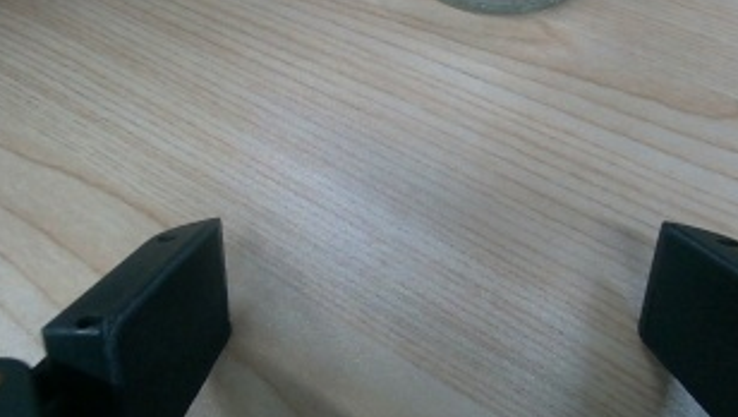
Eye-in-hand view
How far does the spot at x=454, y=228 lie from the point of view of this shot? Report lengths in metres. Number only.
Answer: 0.112
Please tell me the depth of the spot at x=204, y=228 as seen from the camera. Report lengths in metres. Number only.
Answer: 0.084
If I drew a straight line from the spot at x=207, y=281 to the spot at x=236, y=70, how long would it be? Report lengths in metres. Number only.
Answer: 0.073
